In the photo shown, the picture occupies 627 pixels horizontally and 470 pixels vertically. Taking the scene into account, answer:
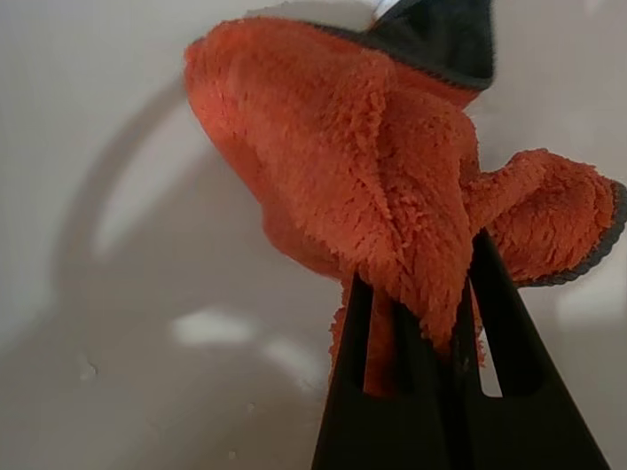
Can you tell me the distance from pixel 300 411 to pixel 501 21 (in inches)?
6.83

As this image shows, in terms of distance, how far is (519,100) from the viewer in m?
0.236

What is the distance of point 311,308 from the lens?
217 mm

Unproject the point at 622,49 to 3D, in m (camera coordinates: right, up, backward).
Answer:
(0.130, 0.078, -0.233)

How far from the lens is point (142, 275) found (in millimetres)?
209

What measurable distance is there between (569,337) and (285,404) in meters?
0.127

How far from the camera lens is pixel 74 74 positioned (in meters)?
0.190

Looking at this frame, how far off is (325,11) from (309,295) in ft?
0.355

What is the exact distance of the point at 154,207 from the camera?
0.207 meters

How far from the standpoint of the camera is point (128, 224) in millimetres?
204

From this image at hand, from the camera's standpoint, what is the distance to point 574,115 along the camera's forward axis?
237 mm

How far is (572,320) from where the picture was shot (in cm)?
24.4

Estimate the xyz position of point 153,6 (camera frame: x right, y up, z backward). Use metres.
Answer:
(-0.052, 0.076, -0.202)

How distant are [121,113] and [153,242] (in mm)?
44
